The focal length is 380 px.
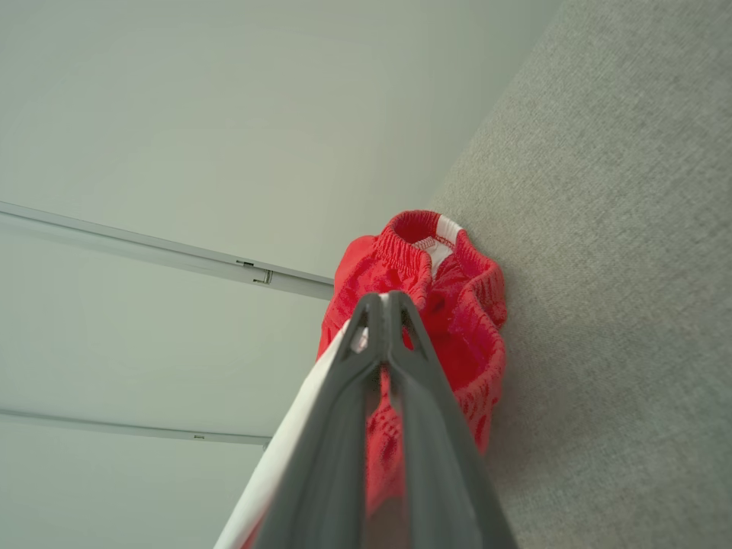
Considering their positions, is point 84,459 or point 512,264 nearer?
point 512,264

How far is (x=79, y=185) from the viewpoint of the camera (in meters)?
0.541

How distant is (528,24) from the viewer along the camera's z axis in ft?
1.392

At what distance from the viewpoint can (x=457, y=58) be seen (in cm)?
45.2

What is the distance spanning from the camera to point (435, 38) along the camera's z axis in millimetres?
435

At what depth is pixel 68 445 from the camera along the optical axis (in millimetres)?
900

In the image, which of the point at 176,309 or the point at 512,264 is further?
the point at 176,309

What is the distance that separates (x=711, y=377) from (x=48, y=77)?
24.45 inches

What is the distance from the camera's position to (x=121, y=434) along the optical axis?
0.915m

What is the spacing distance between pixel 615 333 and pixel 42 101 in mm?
618

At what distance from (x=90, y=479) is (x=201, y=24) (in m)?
1.055

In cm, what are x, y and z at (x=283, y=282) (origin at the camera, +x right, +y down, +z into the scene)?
(-15.6, 1.6, 73.1)

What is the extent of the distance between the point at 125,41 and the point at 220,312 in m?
0.496

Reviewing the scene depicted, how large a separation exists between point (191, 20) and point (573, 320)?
478 mm

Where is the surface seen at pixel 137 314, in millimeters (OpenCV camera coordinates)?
(-436, 77, 727)

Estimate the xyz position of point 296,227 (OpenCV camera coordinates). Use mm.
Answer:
(-117, -80, 649)

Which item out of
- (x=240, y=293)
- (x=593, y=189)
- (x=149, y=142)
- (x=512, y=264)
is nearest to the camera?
(x=593, y=189)

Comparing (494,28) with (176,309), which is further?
(176,309)

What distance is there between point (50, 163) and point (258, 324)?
446 mm

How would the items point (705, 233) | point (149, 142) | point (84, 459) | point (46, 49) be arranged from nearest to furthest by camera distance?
point (705, 233), point (46, 49), point (149, 142), point (84, 459)

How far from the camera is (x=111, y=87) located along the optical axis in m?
0.448

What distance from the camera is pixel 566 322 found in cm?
14.2

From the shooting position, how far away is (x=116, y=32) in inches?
15.96
